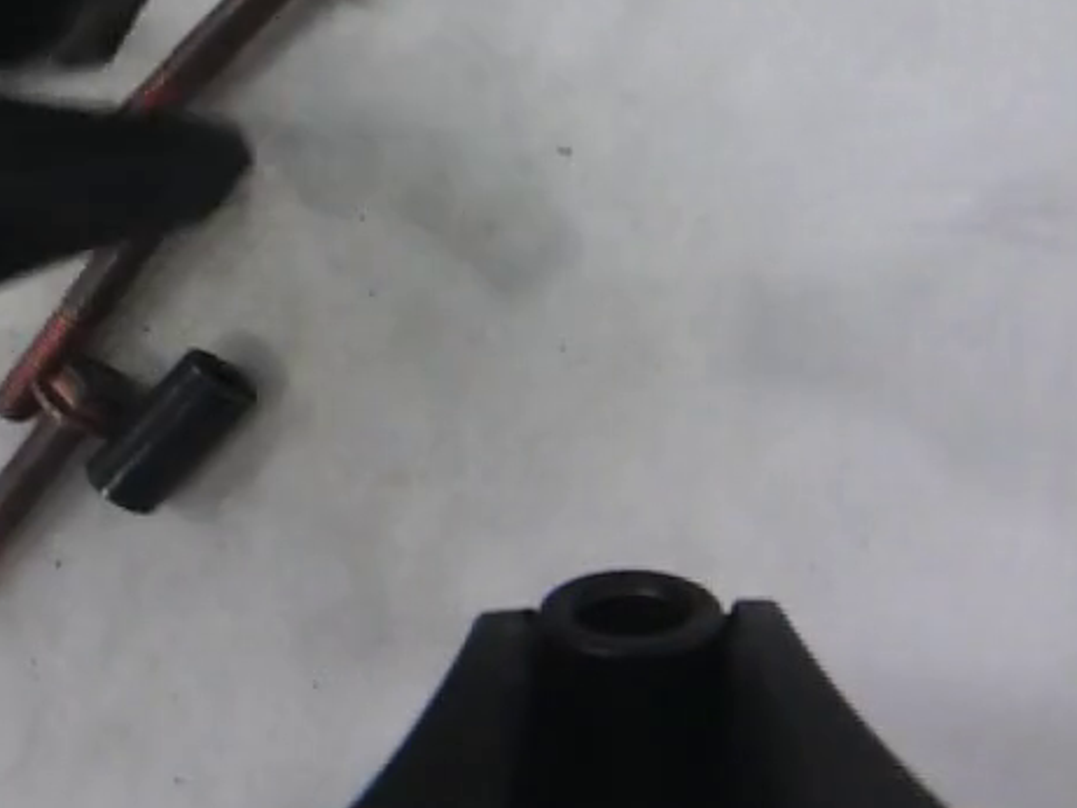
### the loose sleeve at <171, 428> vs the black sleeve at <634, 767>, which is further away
the loose sleeve

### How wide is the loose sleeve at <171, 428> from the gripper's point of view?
I'd put it at 0.017 meters.

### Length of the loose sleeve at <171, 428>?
I make the loose sleeve at <171, 428> about 0.038 meters.

